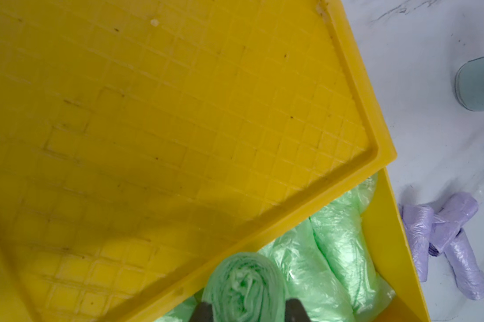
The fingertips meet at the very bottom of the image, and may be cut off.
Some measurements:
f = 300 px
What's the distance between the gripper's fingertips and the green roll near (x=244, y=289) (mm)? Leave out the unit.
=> 9
